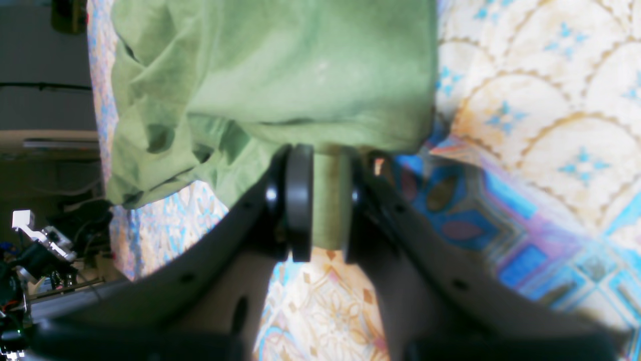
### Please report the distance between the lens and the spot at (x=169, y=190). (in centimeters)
That's 36.0 cm.

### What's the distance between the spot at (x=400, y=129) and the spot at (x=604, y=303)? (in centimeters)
About 9.1 cm.

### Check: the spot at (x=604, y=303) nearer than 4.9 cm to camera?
No.

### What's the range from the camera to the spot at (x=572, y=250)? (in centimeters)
I'd say 9.2 cm.

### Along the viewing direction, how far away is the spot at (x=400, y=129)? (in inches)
Close to 4.8 in.

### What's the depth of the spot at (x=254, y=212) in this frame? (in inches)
3.2 in.

